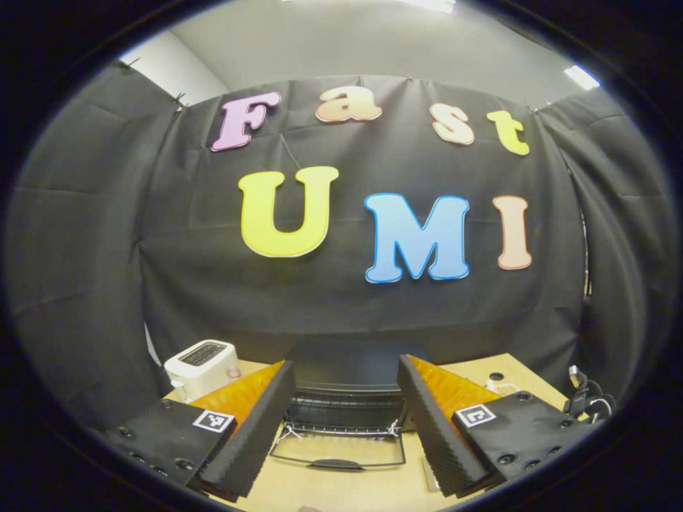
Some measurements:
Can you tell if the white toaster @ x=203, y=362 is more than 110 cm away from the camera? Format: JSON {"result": false}
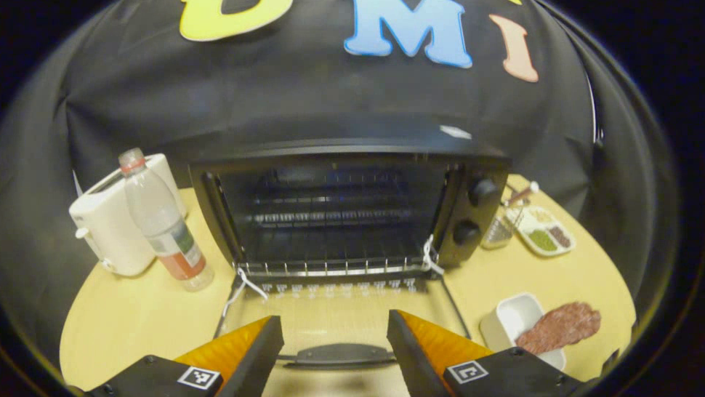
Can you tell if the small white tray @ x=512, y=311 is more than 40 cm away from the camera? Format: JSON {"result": false}
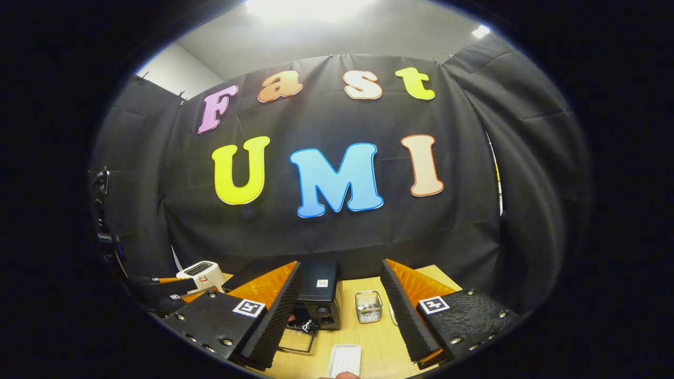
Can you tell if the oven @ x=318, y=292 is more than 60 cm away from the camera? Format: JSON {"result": false}
